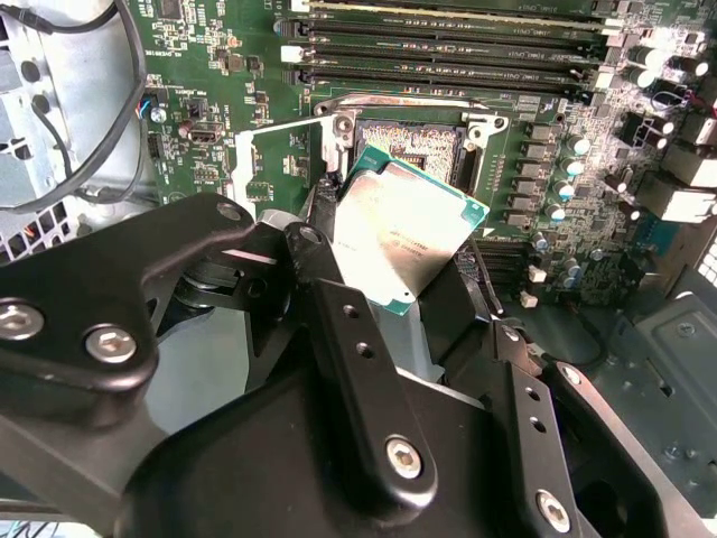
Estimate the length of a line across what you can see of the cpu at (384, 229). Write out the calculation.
Real size ≈ 4.1 cm
Opposite edges: (336, 204), (446, 262)
Apparent size = √((446 − 336)² + (262 − 204)²) = 124 px
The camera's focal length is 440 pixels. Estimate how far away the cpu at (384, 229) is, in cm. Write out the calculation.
Depth = focal length × real size / apparent size = 440 × 4.1 / 124 = 14.5 cm
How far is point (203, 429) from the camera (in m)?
0.063
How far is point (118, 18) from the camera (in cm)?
21.8
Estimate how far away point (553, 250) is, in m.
0.280
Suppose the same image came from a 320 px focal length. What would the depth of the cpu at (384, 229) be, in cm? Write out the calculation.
Depth = focal length × real size / apparent size = 320 × 4.1 / 124 = 10.6 cm
